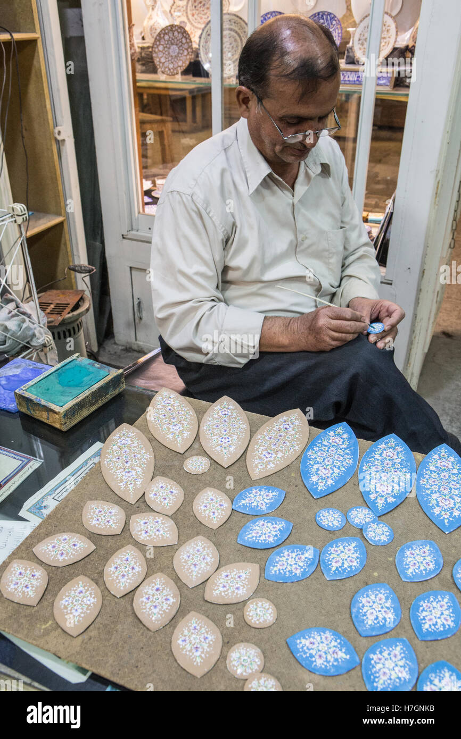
### how far away is the beige button-up shirt at (x=253, y=244) from the camera in this shot
Reply in plain English.
The beige button-up shirt at (x=253, y=244) sits about 124.6 cm away.

### From where this photo was taken, how far away is the blue decorative plate at (x=386, y=473)? Reply in plain English.
I'd estimate 96.4 cm.

### Which lies at a shorter distance from the camera: the spot at (x=245, y=596) or the spot at (x=297, y=41)? Reply in plain English.
The spot at (x=245, y=596) is nearer.

### Do you think the spot at (x=29, y=86) or the spot at (x=188, y=627) is closer to the camera? Reply in plain English.
The closer one is the spot at (x=188, y=627).

